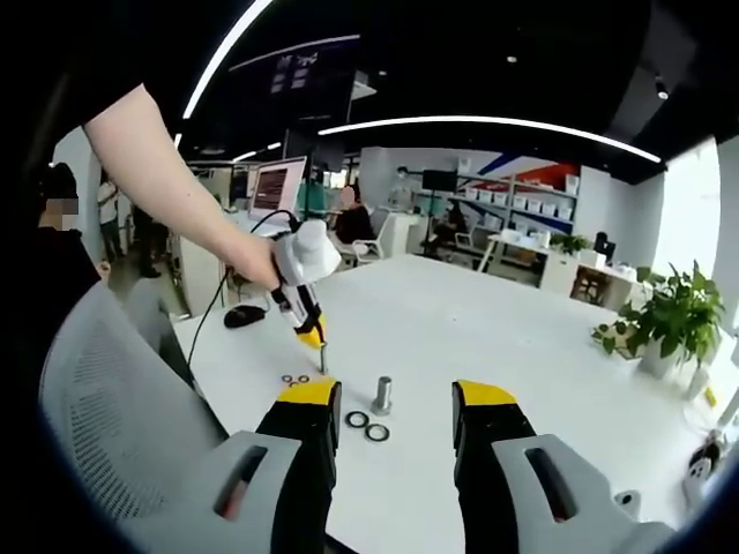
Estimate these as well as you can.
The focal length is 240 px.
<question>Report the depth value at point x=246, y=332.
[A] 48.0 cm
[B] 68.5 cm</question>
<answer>[A] 48.0 cm</answer>
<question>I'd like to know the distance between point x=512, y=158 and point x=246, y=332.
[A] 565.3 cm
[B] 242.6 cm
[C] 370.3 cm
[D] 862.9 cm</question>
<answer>[A] 565.3 cm</answer>
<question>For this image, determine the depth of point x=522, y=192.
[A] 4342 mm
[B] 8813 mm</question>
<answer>[A] 4342 mm</answer>
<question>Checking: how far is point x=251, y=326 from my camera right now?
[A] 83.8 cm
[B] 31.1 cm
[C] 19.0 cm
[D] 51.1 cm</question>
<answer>[D] 51.1 cm</answer>
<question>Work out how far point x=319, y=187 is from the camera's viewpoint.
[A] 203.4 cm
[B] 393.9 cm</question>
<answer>[A] 203.4 cm</answer>
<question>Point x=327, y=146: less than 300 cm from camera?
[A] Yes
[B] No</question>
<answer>[A] Yes</answer>
